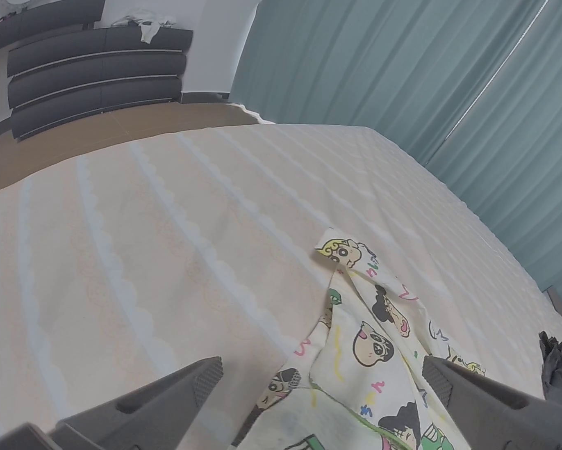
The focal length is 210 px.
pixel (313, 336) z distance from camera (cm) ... 15.3
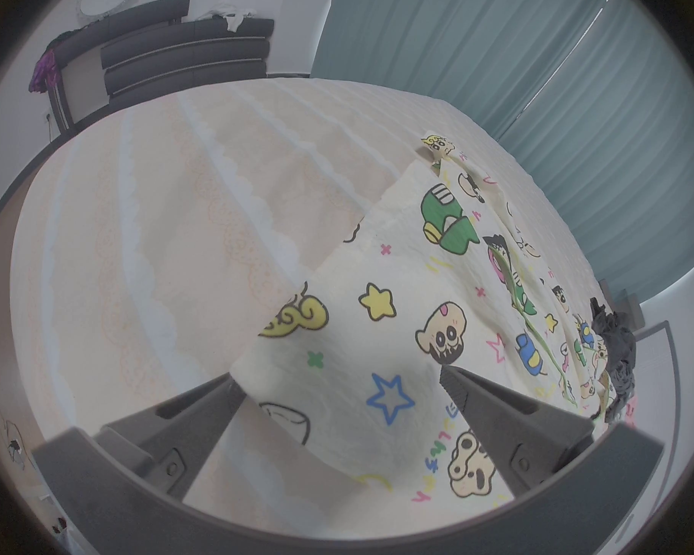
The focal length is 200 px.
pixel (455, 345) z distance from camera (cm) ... 11.1
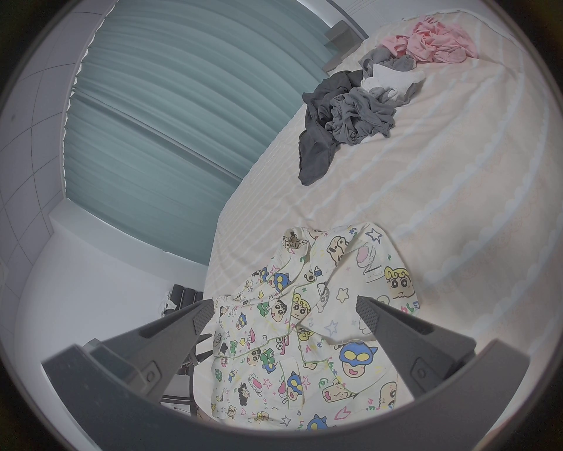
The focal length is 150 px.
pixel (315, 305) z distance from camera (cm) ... 23.4
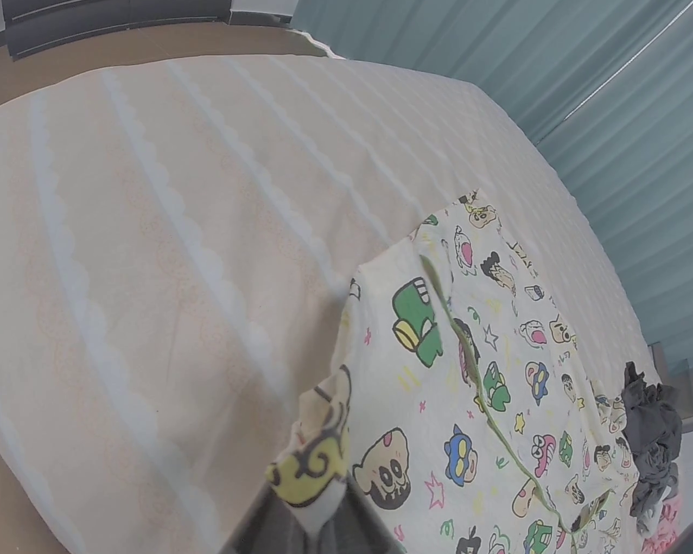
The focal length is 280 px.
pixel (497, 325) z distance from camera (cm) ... 27.2
